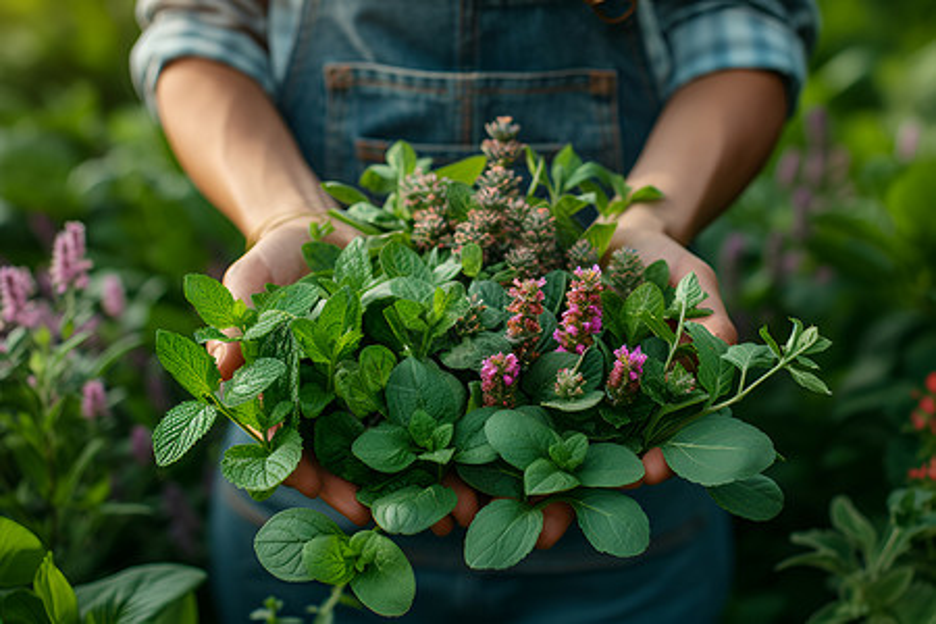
9 cm wide hole, the green leaf located at <718, 450> pass or not
a: No
b: Yes
Answer: b
Next: overall length of the pink wildflower located at <581, 313>.
a: 11.6 cm
b: 2.5 cm
c: 1.2 cm
d: 5.4 cm
Answer: d
How much does the bundle of herbs measure along its longest side?
a: 83.6 cm
b: 39.0 cm
Answer: b
Figure out the length of the green leaf located at <718, 450>.
a: 6.2 cm
b: 3.7 cm
Answer: a
How wide do my fingers need to spread to hold the rolled sleeve cuff located at <194, 44>?
a: 11.0 cm
b: 6.0 cm
Answer: a
